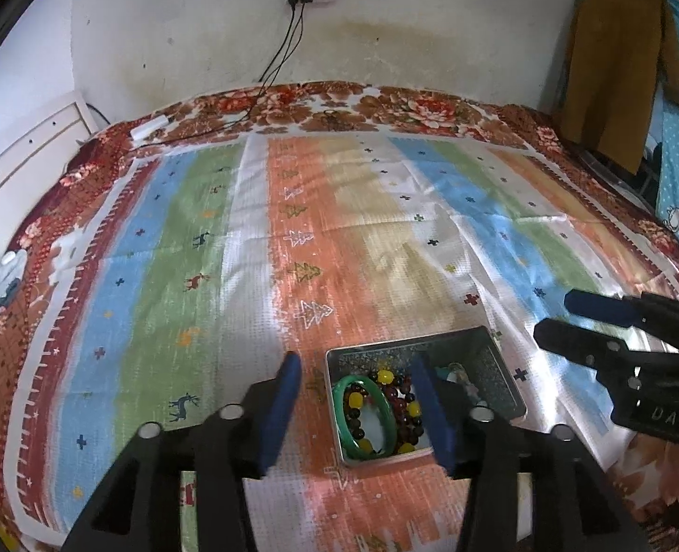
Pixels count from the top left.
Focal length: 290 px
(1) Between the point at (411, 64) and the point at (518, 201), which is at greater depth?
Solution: the point at (411, 64)
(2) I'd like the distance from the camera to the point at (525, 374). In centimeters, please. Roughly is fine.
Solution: 24 centimeters
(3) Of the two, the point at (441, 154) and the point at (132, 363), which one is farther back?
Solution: the point at (441, 154)
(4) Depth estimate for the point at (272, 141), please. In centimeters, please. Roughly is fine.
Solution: 66 centimeters
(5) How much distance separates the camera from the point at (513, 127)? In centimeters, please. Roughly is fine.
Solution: 89 centimeters
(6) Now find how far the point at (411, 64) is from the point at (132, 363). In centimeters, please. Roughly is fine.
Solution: 120 centimeters
